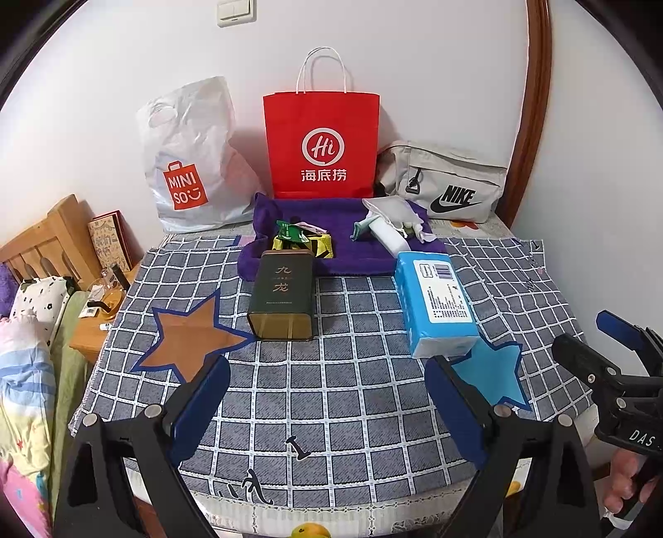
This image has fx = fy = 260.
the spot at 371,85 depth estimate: 454 millimeters
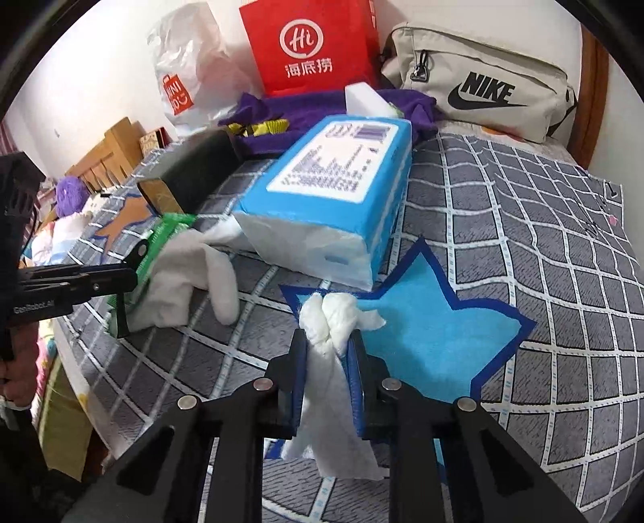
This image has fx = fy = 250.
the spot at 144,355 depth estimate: 155 millimeters
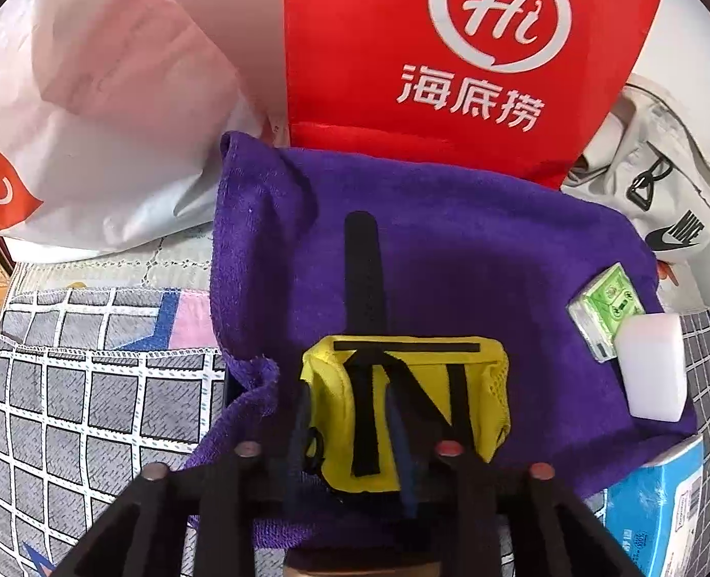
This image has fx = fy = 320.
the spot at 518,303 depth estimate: 191 millimeters
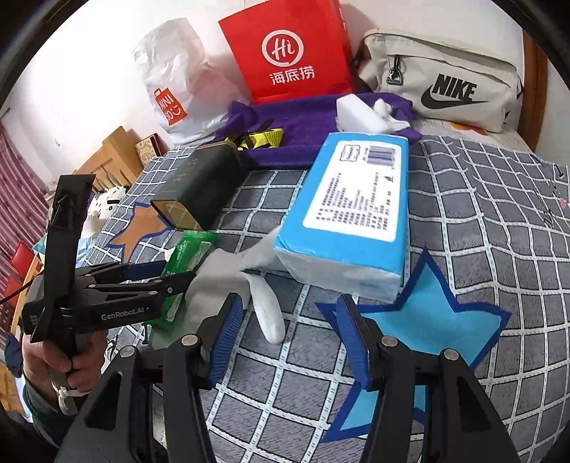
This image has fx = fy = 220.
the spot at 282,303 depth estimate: 180 millimeters
